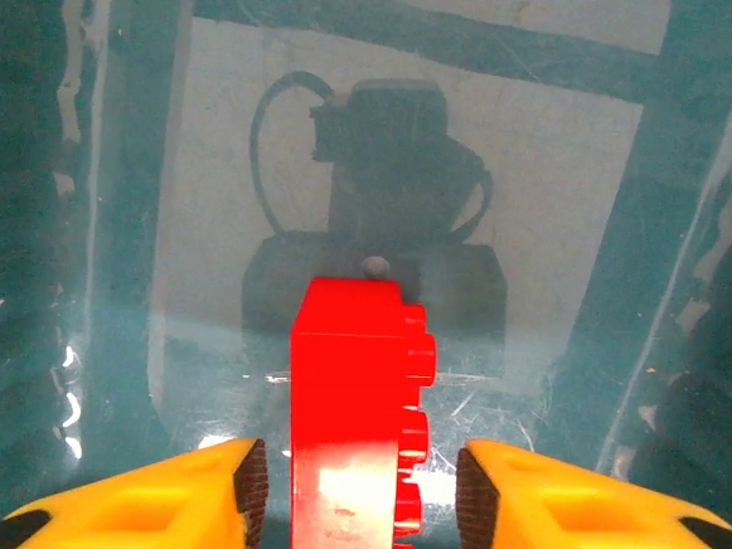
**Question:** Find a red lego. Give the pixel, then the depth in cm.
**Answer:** [354, 378], 8.0 centimeters

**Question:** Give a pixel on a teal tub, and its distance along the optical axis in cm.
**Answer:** [108, 290], 11.0 centimeters

